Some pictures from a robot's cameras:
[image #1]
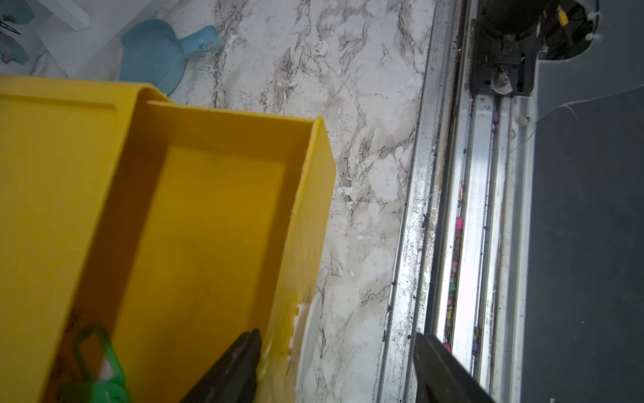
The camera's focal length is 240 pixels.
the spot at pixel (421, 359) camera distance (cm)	7.7
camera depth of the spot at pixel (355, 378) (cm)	27.2
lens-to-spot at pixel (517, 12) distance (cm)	26.0
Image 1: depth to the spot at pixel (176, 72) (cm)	40.1
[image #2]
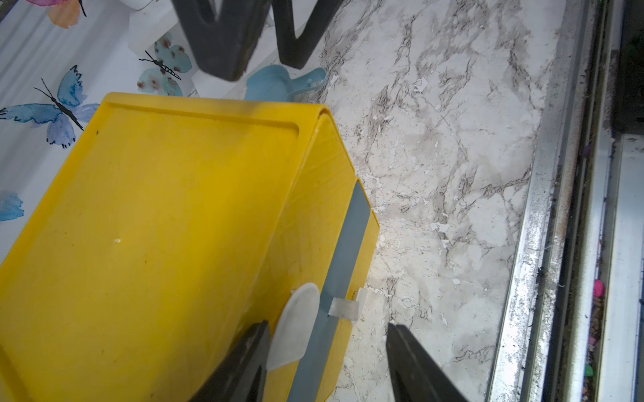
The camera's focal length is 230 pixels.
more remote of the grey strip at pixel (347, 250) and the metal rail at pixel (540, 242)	metal rail
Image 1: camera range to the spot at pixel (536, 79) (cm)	29.9
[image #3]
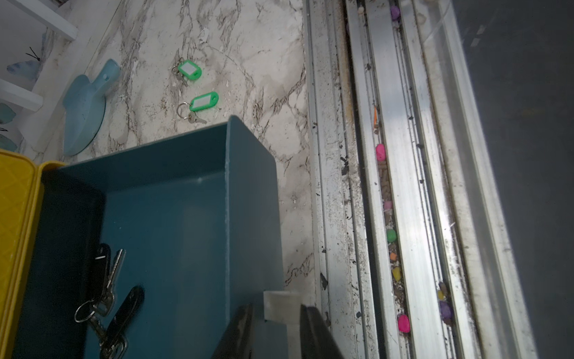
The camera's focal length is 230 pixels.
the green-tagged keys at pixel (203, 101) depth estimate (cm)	30.9
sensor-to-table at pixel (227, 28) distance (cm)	32.9
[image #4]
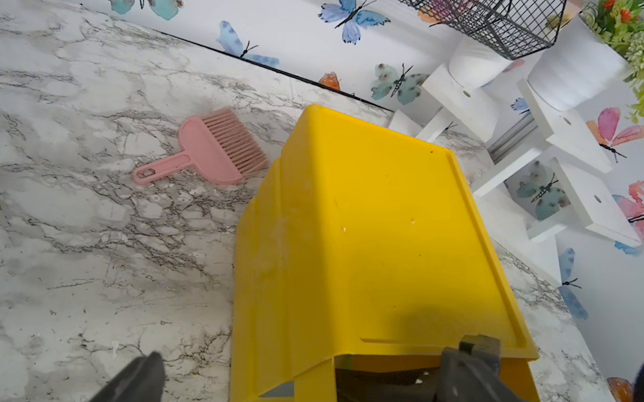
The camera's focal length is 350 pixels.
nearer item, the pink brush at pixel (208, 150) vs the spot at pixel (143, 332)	spot at pixel (143, 332)
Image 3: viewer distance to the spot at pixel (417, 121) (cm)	21.2
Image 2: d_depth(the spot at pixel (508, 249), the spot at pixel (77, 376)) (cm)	14.4
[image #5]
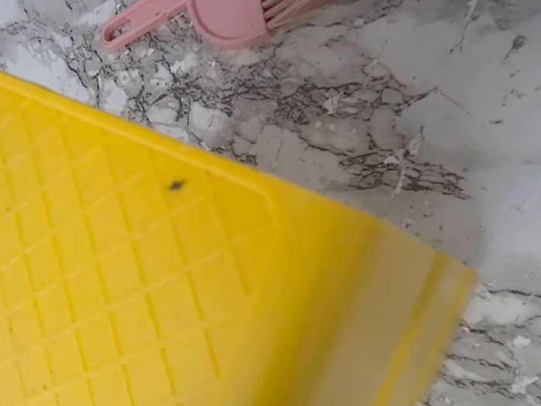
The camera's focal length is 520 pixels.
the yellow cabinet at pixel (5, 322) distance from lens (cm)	11.2
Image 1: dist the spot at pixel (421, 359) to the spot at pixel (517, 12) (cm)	35.5
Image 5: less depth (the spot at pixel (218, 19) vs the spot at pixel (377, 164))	spot at pixel (377, 164)
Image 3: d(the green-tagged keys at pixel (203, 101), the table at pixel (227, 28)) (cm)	10.8
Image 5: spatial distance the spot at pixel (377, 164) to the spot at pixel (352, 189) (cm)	1.8
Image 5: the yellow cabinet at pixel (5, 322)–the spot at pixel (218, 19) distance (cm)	28.9
